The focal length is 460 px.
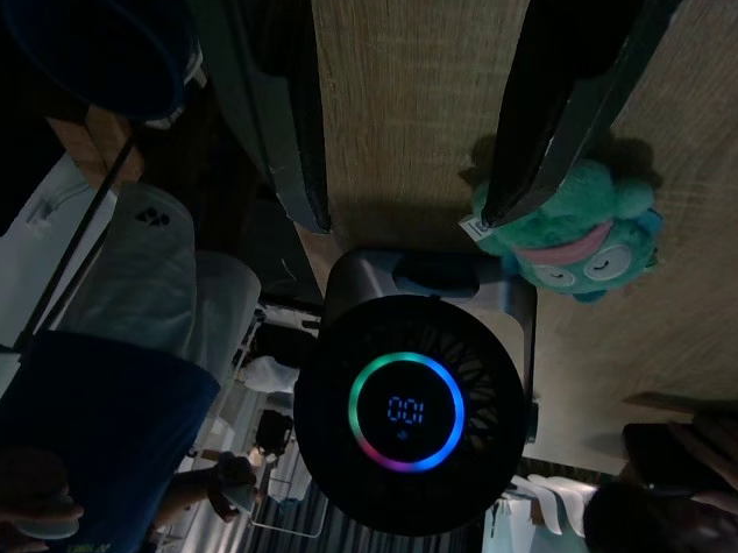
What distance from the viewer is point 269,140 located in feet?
0.25

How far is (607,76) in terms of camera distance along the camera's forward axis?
0.211 feet

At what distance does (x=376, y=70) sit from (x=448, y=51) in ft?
0.11

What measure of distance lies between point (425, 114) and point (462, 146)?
0.092 feet

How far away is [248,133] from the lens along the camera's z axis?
0.07m

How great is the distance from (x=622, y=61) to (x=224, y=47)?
5.3 centimetres

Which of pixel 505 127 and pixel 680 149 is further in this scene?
pixel 680 149

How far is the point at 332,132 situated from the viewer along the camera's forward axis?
0.840 feet

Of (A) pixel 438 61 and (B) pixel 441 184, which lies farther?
(B) pixel 441 184

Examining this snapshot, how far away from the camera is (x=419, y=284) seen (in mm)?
350

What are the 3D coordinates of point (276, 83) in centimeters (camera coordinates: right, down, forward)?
(-1.3, -2.8, 6.7)

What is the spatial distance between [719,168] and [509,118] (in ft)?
0.63

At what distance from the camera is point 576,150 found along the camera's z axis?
0.08 meters

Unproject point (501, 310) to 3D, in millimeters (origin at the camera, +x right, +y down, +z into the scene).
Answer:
(98, 26, 349)

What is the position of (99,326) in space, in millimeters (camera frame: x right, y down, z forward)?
(-463, 86, 793)

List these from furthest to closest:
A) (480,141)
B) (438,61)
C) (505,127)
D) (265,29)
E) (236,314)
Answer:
(236,314) → (480,141) → (438,61) → (505,127) → (265,29)

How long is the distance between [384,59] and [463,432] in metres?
0.22

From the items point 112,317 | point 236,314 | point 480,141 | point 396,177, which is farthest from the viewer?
point 236,314

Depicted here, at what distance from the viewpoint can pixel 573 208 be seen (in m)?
0.22

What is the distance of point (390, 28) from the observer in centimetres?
19.4

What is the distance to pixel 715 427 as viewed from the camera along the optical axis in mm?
520

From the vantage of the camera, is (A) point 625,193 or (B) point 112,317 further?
(B) point 112,317

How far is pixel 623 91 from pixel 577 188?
0.16 metres
